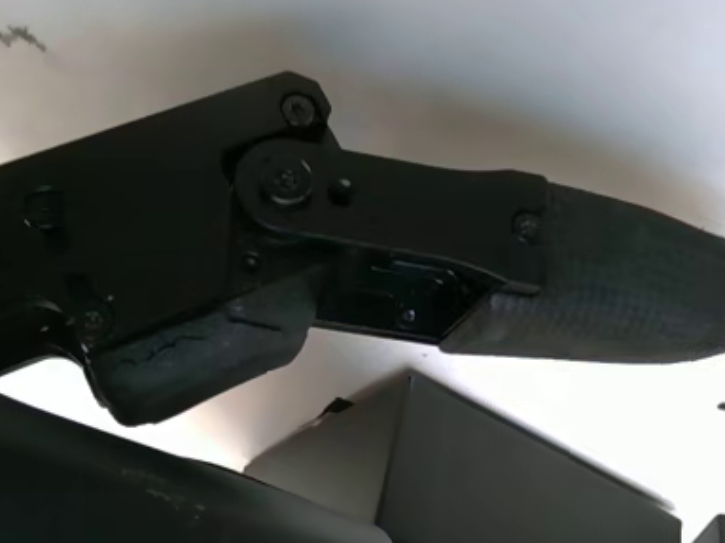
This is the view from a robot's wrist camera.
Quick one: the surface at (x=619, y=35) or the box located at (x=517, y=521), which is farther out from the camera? box located at (x=517, y=521)
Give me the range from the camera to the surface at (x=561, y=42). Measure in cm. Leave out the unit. 9.7
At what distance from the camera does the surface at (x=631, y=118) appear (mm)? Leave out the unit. 103
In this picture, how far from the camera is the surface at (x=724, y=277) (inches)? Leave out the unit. 3.3
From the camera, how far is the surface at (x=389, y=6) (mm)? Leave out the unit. 99
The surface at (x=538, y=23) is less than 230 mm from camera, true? yes
